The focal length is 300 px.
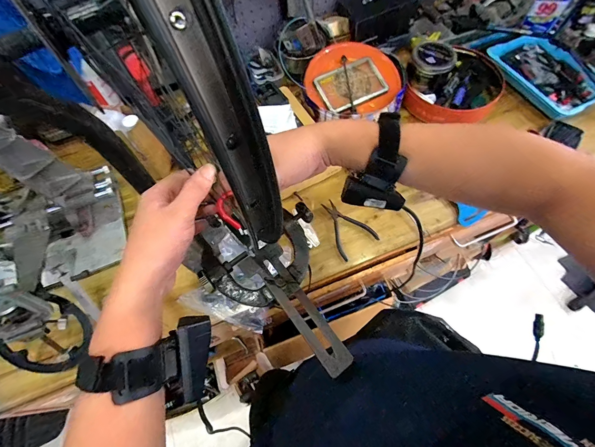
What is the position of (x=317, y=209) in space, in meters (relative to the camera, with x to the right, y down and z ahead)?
(0.050, -0.034, 0.739)

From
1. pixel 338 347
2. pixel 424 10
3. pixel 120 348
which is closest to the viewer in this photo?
pixel 120 348

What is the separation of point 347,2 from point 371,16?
0.086 m

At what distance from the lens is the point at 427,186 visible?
1.043 feet

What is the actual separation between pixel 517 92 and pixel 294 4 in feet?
2.362

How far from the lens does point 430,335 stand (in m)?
0.399

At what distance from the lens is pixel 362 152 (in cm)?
30.5

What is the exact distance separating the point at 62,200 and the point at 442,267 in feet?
3.704

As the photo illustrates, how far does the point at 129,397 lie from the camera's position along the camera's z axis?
0.736 ft

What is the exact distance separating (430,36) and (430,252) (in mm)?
726

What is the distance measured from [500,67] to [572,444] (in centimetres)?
106.6

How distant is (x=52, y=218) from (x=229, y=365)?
86.1 centimetres

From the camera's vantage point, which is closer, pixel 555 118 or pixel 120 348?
pixel 120 348

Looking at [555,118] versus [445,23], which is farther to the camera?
[445,23]

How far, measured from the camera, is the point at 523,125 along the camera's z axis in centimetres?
88.4

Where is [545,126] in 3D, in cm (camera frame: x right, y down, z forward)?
(72.2, -28.2, 86.8)

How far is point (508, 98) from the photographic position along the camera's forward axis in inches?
35.72

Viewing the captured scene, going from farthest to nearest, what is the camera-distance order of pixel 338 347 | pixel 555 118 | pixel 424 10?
pixel 424 10 > pixel 555 118 > pixel 338 347

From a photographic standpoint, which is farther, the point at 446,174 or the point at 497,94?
the point at 497,94

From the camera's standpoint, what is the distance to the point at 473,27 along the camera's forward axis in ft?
3.328

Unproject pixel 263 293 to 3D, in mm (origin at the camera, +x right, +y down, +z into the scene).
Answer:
(-36, 75, 323)

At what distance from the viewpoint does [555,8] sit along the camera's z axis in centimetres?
91.4

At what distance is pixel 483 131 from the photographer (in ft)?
0.929
